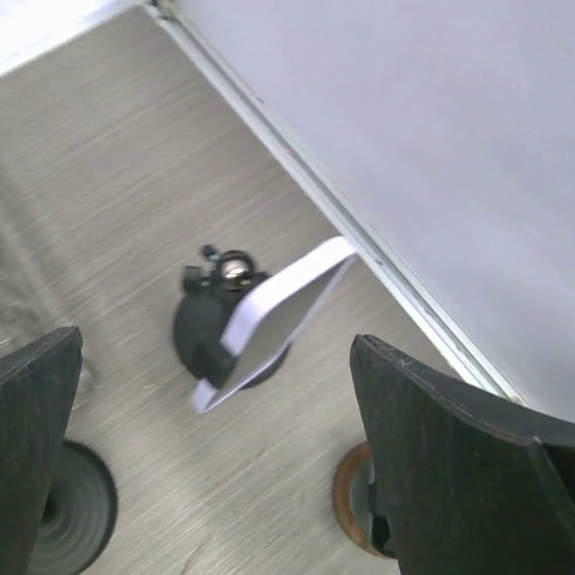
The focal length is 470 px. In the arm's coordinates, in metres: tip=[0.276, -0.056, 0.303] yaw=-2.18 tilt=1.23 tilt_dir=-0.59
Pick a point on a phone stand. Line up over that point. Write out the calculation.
Phone stand: at (194, 325)
Where the gripper would land: (226, 393)
Gap right in the image ≈ -0.036 m
Gap up in the image ≈ 0.083 m
Image right, in the arm's axes = (cos(yaw), sin(yaw)) = (cos(-2.18), sin(-2.18)) = (-0.572, -0.820)
Image up, in the arm's axes = (-sin(yaw), cos(yaw)) = (0.820, -0.572)
Move = gap right * image right + gap up * image up = -0.036 * (-0.572, -0.820) + 0.083 * (0.820, -0.572) = (0.089, -0.018) m
Target = tip + move = (0.276, -0.056) + (0.089, -0.018) = (0.365, -0.074) m
Distance to move = sqrt(0.089^2 + (-0.018)^2) = 0.091 m
Lined up before moving (within 0.02 m)? 0.091 >= 0.02, so no
